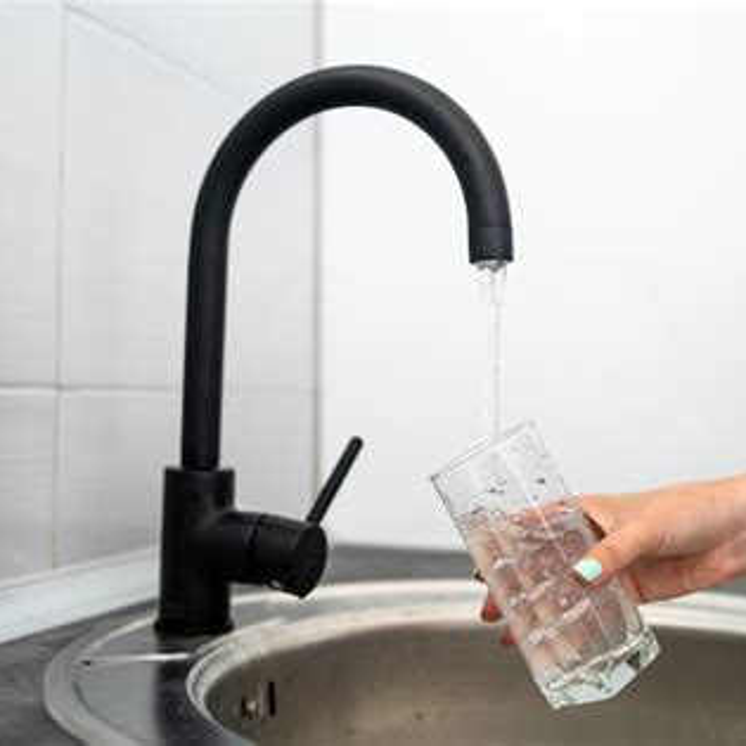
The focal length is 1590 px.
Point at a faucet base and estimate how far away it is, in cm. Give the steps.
Pixel: (195, 552)
Edge pixels: (193, 633), (197, 472)
Span in the image = sqrt((197 - 193)^2 + (633 - 472)^2) = 161 px
Actual span ≈ 8.7 cm
Depth = focal length * actual span / span in the image = 1590 * 8.7 / 161 = 85.9 cm
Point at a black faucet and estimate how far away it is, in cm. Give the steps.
Pixel: (200, 474)
Edge pixels: (176, 631), (384, 72)
Span in the image = sqrt((384 - 176)^2 + (631 - 72)^2) = 596 px
Actual span ≈ 32.1 cm
Depth = focal length * actual span / span in the image = 1590 * 32.1 / 596 = 85.6 cm
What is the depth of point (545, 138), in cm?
120.2
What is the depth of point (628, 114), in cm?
118.2
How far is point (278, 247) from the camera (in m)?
1.21
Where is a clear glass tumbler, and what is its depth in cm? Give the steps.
Pixel: (541, 569)
Edge pixels: (479, 446), (612, 695)
Span in the image = sqrt((612 - 479)^2 + (695 - 446)^2) = 282 px
Actual span ≈ 13.3 cm
Depth = focal length * actual span / span in the image = 1590 * 13.3 / 282 = 75.0 cm
